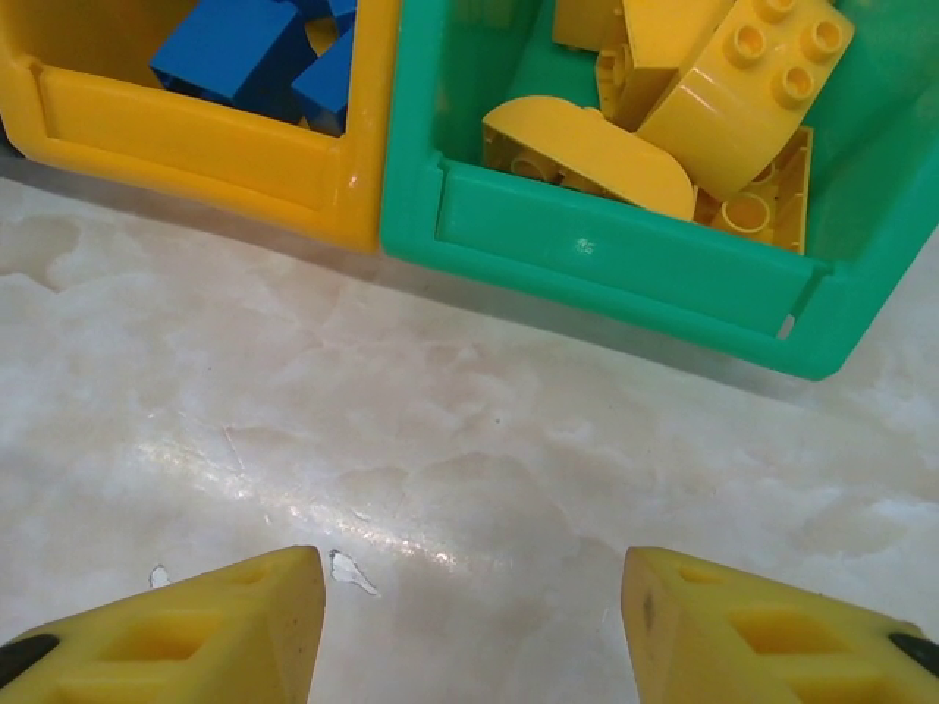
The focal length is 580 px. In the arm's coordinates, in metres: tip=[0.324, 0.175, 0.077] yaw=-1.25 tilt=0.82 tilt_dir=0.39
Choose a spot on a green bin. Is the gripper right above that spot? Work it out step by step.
Green bin: at (784, 311)
Where the gripper would land: (490, 576)
Gap right in the image ≈ 0.072 m
Gap up in the image ≈ 0.058 m
Image right, in the arm's axes = (cos(yaw), sin(yaw)) = (cos(-1.25), sin(-1.25)) = (0.315, -0.949)
Image up, in the arm's axes = (-sin(yaw), cos(yaw)) = (0.949, 0.315)
Move = gap right * image right + gap up * image up = 0.072 * (0.315, -0.949) + 0.058 * (0.949, 0.315) = (0.078, -0.050) m
Goal = tip + move = (0.324, 0.175) + (0.078, -0.050) = (0.402, 0.125) m
Distance to move = sqrt(0.078^2 + (-0.050)^2) = 0.093 m
Lined up (within 0.02 m)? 0.093 >= 0.02, so no
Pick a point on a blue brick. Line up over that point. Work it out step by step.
Blue brick: at (320, 88)
Where the gripper would land: (490, 576)
Gap right in the image ≈ -0.046 m
Gap up in the image ≈ 0.135 m
Image right, in the arm's axes = (cos(yaw), sin(yaw)) = (cos(-1.25), sin(-1.25)) = (0.315, -0.949)
Image up, in the arm's axes = (-sin(yaw), cos(yaw)) = (0.949, 0.315)
Move = gap right * image right + gap up * image up = -0.046 * (0.315, -0.949) + 0.135 * (0.949, 0.315) = (0.114, 0.086) m
Goal = tip + move = (0.324, 0.175) + (0.114, 0.086) = (0.438, 0.261) m
Distance to move = sqrt(0.114^2 + 0.086^2) = 0.143 m
Lined up already (within 0.02 m)? 0.143 >= 0.02, so no
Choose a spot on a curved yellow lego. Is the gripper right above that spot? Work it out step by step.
Curved yellow lego: at (543, 138)
Where the gripper would land: (490, 576)
Gap right in the image ≈ 0.018 m
Gap up in the image ≈ 0.112 m
Image right, in the arm's axes = (cos(yaw), sin(yaw)) = (cos(-1.25), sin(-1.25)) = (0.315, -0.949)
Image up, in the arm's axes = (-sin(yaw), cos(yaw)) = (0.949, 0.315)
Move = gap right * image right + gap up * image up = 0.018 * (0.315, -0.949) + 0.112 * (0.949, 0.315) = (0.112, 0.018) m
Goal = tip + move = (0.324, 0.175) + (0.112, 0.018) = (0.436, 0.193) m
Distance to move = sqrt(0.112^2 + 0.018^2) = 0.113 m
Lined up (within 0.02 m)? 0.113 >= 0.02, so no
